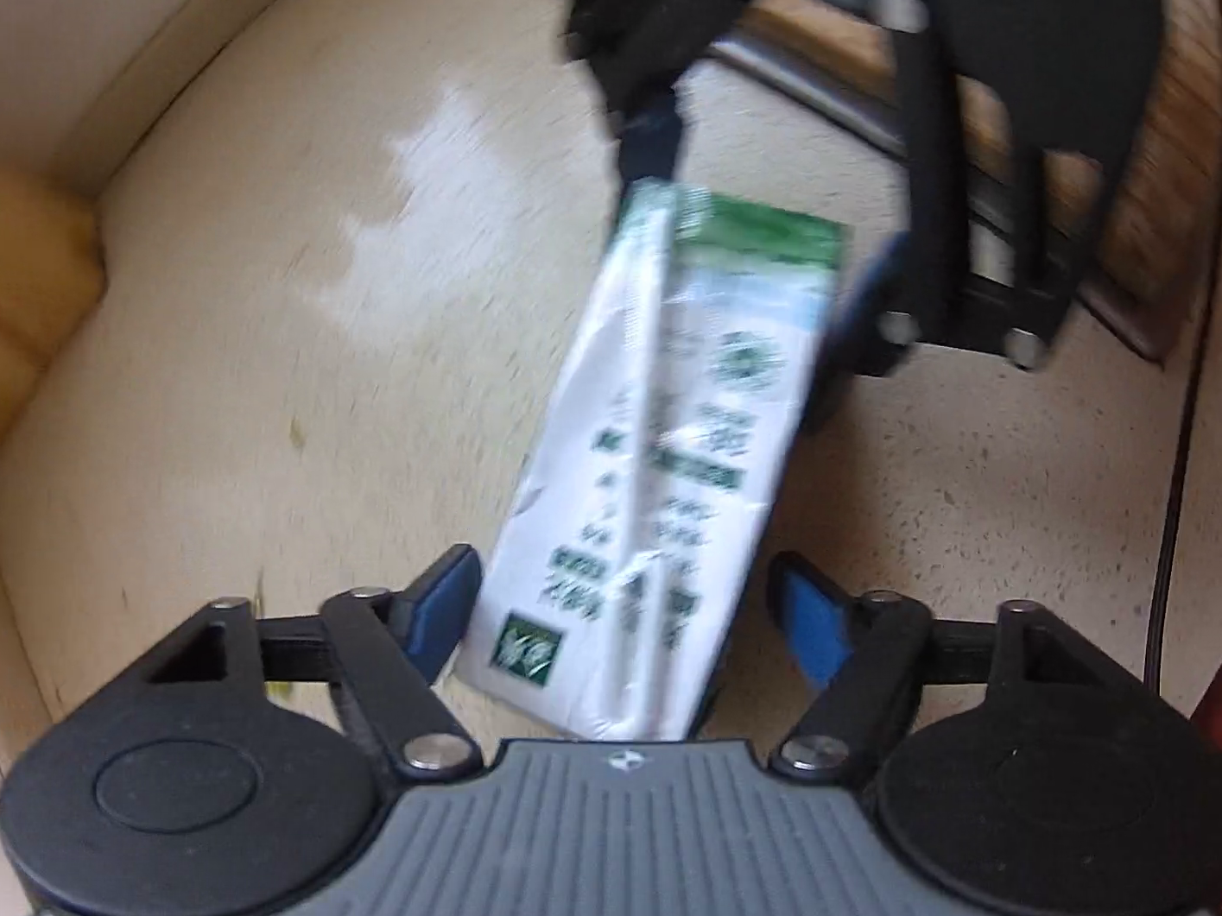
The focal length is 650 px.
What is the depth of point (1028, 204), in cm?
8.5
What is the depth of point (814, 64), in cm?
20.0
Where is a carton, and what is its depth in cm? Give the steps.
Pixel: (670, 434)
Endpoints: (543, 423), (772, 504)
Size in the image = sqrt((772 - 543)**2 + (504 - 423)**2) = 243 px
Real size ~ 4.7 cm
Distance from the camera = focal length * real size / size in the image = 650 * 4.7 / 243 = 12.6 cm
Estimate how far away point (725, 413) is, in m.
0.12
